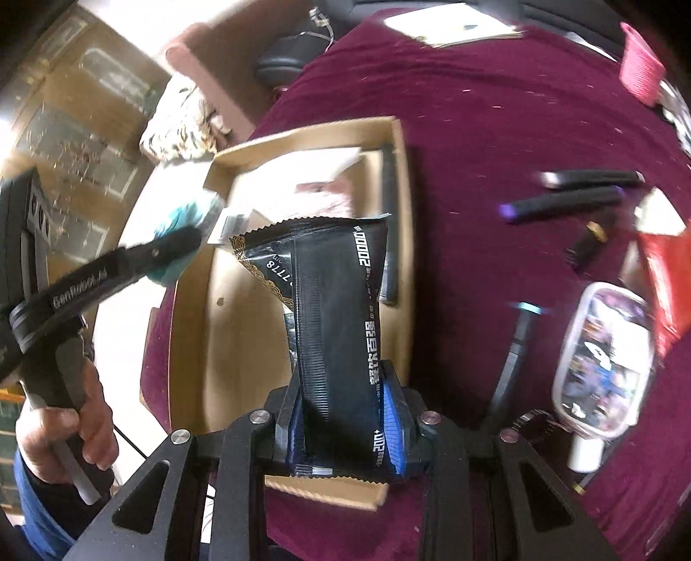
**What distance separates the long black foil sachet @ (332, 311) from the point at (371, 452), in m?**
Straight line: 0.058m.

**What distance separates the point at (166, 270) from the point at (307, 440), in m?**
Straight line: 0.128m.

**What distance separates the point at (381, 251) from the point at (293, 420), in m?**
Straight line: 0.075m.

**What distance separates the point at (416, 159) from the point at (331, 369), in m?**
Straight line: 0.210m.

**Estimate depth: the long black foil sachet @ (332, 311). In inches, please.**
4.0in from the camera.

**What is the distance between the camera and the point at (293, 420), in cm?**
Around 7.8cm.

